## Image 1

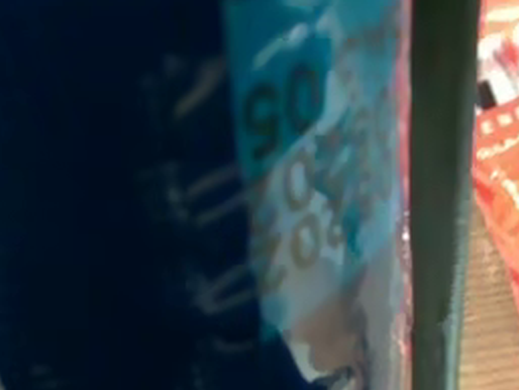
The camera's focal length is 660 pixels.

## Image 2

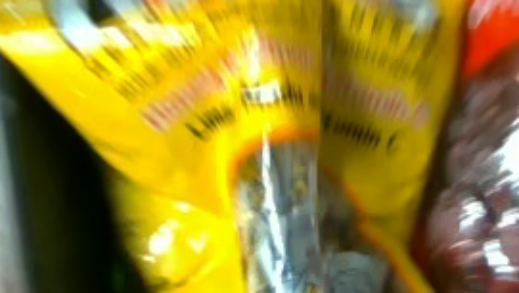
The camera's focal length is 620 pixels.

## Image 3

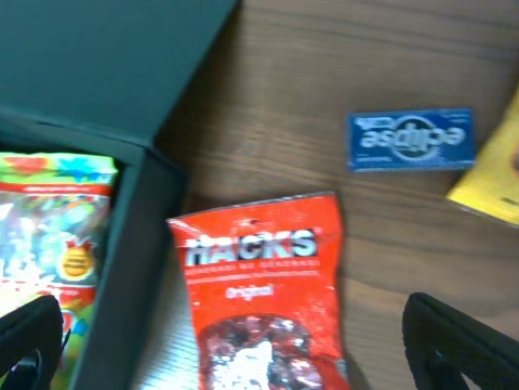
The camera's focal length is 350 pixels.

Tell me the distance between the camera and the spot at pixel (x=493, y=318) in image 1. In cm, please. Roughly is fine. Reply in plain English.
It's roughly 23 cm from the lens.
